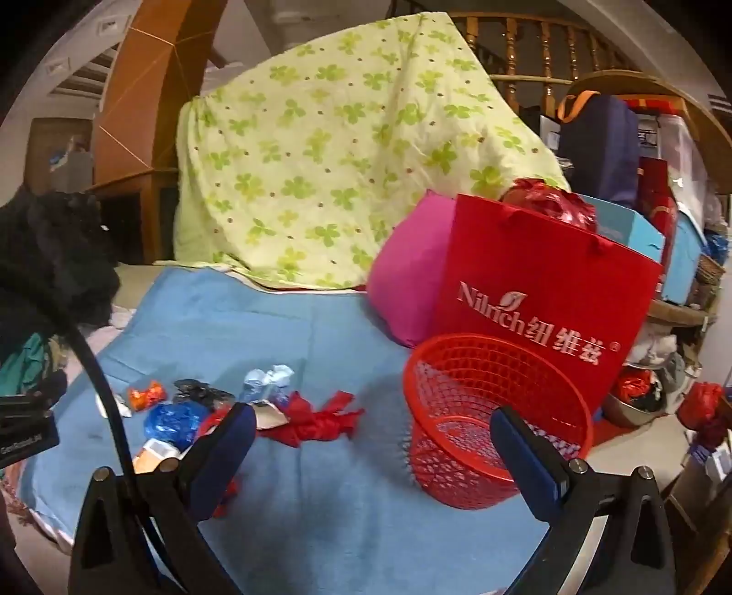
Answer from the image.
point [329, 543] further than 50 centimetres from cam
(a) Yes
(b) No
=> (b)
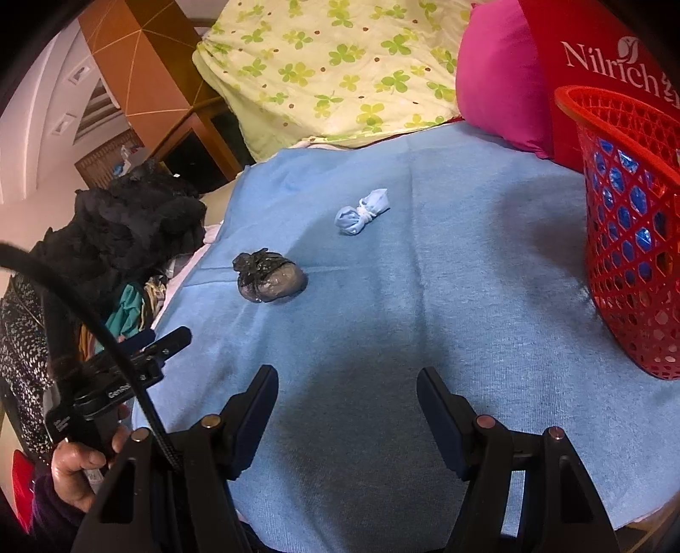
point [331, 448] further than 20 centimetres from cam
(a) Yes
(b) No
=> (b)
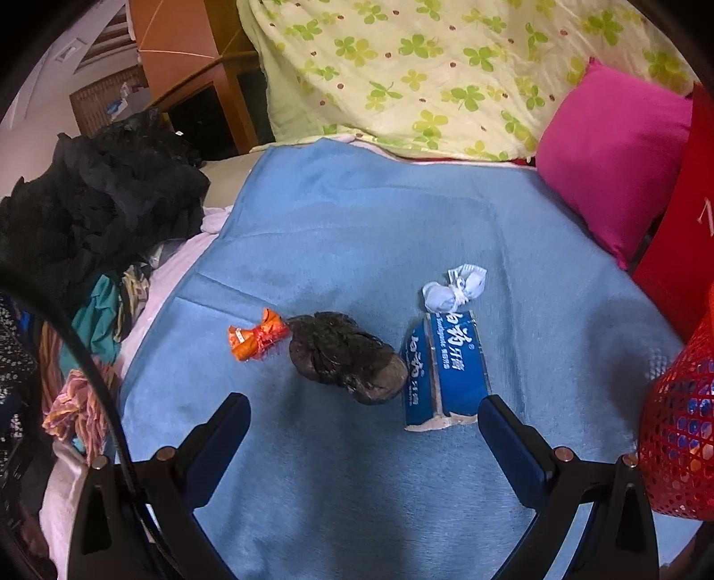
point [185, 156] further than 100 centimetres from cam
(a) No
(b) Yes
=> (a)
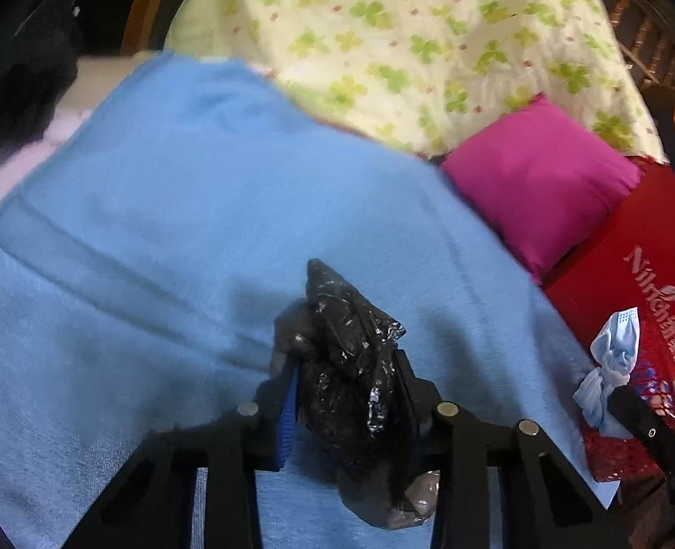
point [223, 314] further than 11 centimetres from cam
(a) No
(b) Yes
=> (b)
